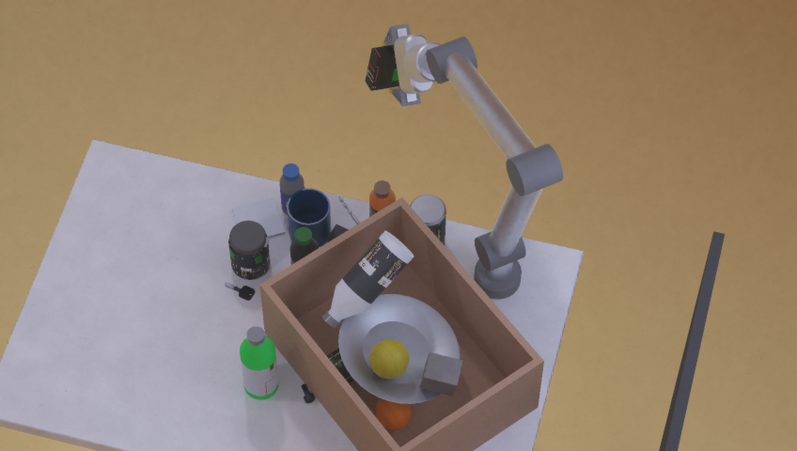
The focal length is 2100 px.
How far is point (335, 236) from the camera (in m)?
3.778
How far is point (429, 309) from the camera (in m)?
3.632
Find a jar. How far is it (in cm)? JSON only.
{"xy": [249, 250], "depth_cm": 368.3}
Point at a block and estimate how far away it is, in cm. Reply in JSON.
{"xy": [441, 374], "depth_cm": 351.0}
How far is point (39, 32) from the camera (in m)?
5.094
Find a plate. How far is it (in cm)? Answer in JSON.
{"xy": [402, 328], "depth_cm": 361.4}
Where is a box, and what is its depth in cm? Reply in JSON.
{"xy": [382, 69], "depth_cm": 388.8}
